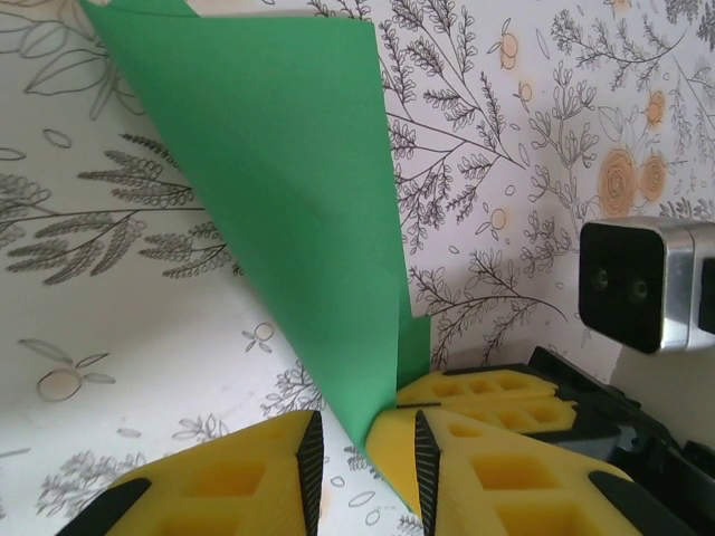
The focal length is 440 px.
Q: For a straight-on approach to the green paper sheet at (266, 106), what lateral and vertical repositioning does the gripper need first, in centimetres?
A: left 2.7 cm / up 6.0 cm
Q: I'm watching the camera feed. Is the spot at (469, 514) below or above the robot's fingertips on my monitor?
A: below
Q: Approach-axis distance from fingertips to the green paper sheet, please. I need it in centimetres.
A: about 5.2 cm
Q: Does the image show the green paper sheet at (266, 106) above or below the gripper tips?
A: above
